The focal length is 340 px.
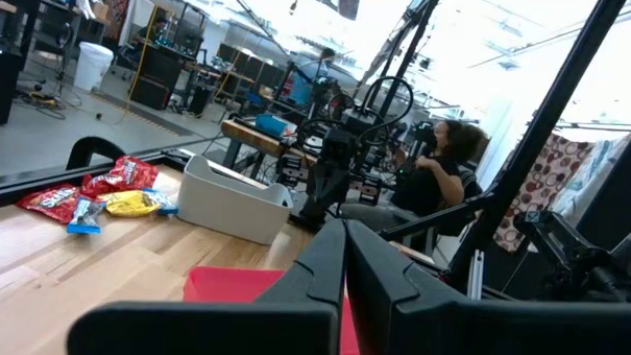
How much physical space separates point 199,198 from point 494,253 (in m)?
3.46

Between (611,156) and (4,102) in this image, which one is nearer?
(611,156)

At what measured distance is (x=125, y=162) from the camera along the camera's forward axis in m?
0.61

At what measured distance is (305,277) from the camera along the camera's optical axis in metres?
0.07

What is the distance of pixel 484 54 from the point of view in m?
4.42

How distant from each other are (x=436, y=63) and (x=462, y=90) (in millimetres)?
538

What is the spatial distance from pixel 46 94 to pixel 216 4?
8.243 feet

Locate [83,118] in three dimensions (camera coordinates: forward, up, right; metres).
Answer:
(3.545, 0.623, -2.449)

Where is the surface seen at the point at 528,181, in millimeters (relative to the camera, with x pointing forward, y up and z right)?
(3263, -36, 2071)

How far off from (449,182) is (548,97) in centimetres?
127.1

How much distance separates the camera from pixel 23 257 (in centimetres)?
34.5

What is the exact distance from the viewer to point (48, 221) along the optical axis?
0.41 meters

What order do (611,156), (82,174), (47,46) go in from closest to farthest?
(82,174)
(611,156)
(47,46)

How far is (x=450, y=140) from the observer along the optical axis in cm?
204.2

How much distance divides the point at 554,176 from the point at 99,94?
5575 mm

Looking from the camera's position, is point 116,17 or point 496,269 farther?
point 116,17

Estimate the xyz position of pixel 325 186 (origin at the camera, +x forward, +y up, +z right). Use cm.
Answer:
(56.8, -1.5, 1.7)

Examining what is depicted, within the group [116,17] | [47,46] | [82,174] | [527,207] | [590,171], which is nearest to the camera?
[82,174]

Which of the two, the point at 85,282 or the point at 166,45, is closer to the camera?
the point at 85,282

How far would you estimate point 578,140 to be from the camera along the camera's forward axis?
9.788ft

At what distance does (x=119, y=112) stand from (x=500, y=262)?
472.9cm

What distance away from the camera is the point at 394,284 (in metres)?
0.07

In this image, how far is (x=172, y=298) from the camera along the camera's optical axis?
1.248 ft
